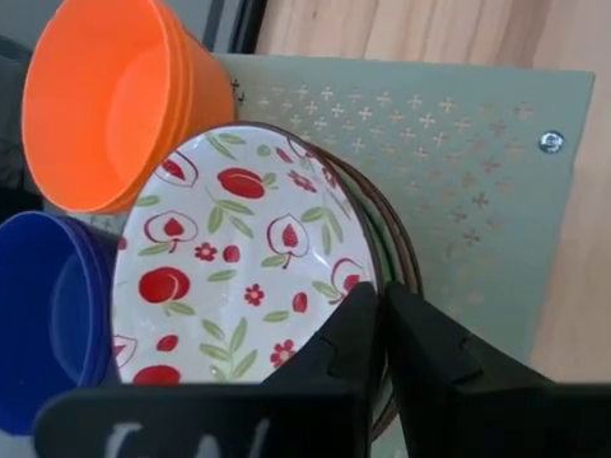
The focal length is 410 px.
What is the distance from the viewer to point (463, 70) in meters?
0.18

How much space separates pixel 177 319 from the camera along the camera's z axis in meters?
0.16

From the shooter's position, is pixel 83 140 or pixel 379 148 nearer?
pixel 379 148

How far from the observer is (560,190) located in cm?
15.6

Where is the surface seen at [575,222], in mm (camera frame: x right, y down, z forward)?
(194, -5, 277)

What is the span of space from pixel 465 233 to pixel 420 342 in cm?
11.8

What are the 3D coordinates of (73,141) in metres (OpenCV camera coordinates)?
(-0.138, -0.052, 0.260)

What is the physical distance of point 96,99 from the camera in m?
0.27

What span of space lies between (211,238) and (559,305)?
25.2 cm

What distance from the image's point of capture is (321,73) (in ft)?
0.72

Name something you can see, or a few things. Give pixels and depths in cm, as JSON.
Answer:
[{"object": "pale green perforated stand", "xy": [481, 167], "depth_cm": 17.3}]

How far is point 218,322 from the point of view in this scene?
163 millimetres

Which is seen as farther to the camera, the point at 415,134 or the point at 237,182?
the point at 415,134

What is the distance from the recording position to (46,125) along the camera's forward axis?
0.835 ft

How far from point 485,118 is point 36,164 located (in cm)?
23.8

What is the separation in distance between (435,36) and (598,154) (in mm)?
164

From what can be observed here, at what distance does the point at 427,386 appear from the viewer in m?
0.07
